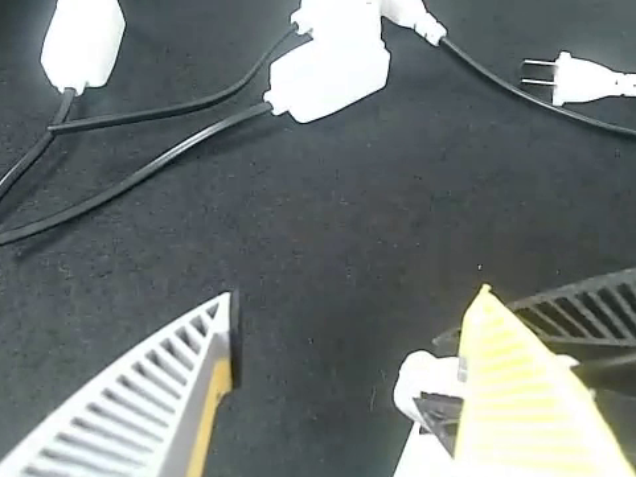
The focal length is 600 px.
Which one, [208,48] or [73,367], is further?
[208,48]

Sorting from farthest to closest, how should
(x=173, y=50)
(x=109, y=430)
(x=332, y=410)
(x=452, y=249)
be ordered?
(x=173, y=50) → (x=452, y=249) → (x=332, y=410) → (x=109, y=430)

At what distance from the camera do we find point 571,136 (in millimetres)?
266

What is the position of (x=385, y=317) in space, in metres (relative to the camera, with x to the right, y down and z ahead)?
(0.025, 0.029, 0.227)

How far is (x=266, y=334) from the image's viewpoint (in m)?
0.222

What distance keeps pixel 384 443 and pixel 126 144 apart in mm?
161

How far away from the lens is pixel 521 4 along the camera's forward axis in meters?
0.302

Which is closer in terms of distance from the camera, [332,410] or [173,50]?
[332,410]

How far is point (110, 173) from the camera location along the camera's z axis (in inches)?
9.90

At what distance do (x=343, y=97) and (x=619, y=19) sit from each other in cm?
14.4

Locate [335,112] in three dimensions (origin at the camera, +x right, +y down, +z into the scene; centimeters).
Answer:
(0.8, -5.7, 27.0)

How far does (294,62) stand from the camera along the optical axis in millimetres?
259

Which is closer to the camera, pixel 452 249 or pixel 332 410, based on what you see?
pixel 332 410

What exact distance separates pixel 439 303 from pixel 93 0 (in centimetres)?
20.3

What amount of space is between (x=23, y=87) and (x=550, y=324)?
0.248m

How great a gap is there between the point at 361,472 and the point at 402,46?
0.190 metres

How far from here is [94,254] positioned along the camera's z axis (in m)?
0.234

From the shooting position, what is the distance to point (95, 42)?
26.7 centimetres

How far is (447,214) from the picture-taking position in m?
0.247

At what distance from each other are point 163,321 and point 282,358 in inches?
1.83

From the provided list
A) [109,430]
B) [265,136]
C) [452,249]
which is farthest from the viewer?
[265,136]

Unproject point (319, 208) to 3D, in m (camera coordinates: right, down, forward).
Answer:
(0.001, -0.012, 0.247)

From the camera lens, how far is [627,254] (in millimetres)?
242
